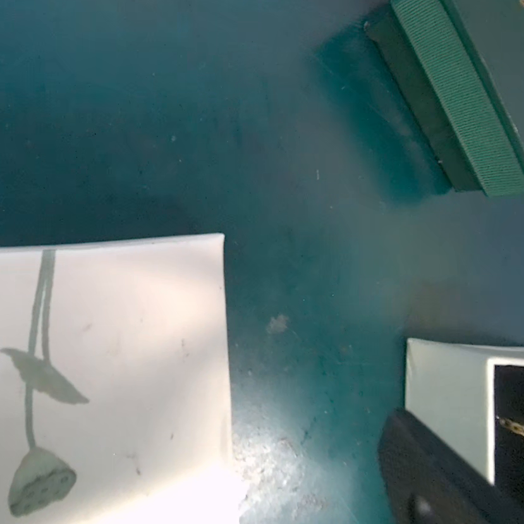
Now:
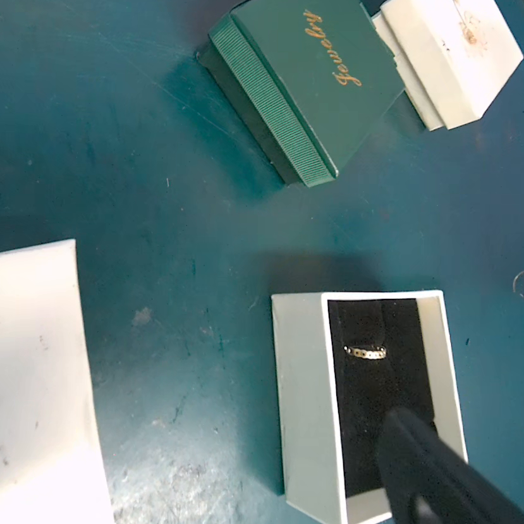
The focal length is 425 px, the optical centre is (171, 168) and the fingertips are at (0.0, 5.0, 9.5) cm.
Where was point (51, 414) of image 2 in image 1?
[187, 427]
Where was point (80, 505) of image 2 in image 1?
out of view
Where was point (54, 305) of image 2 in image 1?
[198, 307]
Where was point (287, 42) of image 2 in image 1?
[495, 15]
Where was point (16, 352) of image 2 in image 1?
[156, 353]
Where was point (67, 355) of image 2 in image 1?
[208, 365]
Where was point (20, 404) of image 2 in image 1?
[157, 411]
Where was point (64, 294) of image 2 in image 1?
[210, 295]
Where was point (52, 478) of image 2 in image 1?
[184, 495]
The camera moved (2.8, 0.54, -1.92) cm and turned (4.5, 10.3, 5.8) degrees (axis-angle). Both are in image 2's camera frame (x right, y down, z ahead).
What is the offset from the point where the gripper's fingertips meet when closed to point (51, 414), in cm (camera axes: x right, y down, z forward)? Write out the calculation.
In image 1: (187, 427)
Lens distortion: small
Without the rotation = (187, 427) rotated by (-4.5, -10.3, -5.8) degrees = (139, 477)
Parallax in x = 139 - 51 = 88 px
Pixels from centre = 139 - 171 = -32 px
Depth = (focal length × move right - pixels from centre × move ahead) / parallax = (425 × 2.8 - (-32) × (-1.92)) / 88 = (1190 - 61.44) / 88 = 1128.56 / 88 = 12.8 cm
Right of the camera ≈ -3.6 cm
Down from the camera ≈ 6.9 cm
Offset = (right, down, depth) - fingertips = (-3.6, 6.9, 12.8) - (0.0, 5.0, 9.5) = (-3.6, 1.9, 3.3) cm
Would the fingertips close on that exact spot? no
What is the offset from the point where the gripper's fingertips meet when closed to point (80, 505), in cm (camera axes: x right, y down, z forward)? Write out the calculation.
In image 1: out of view, so can't triangulate
Depth by eye ≈ 12.9 cm
Right of the camera ≈ -2.8 cm
Down from the camera ≈ 9.6 cm
Offset = (right, down, depth) - fingertips = (-2.8, 9.6, 12.9) - (0.0, 5.0, 9.5) = (-2.8, 4.6, 3.4) cm
Would the fingertips close on that exact spot? no
